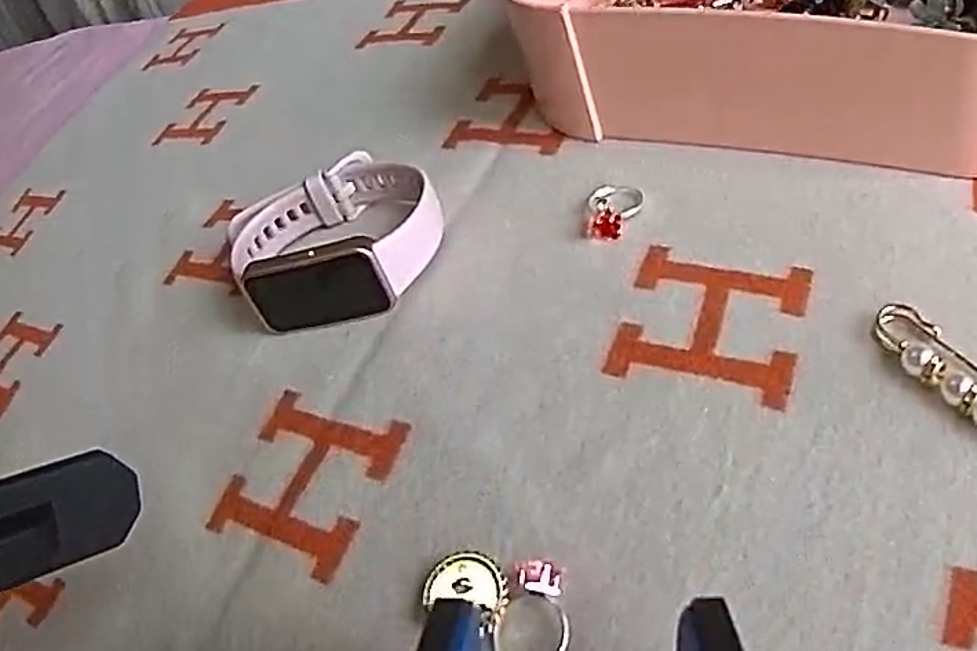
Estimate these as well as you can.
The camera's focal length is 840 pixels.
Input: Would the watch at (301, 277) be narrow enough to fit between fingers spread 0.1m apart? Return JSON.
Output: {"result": true}
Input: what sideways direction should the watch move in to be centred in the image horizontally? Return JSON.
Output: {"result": "right"}
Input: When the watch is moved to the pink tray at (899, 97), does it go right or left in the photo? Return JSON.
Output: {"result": "right"}
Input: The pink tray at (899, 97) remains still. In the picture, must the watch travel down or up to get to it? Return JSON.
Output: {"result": "up"}
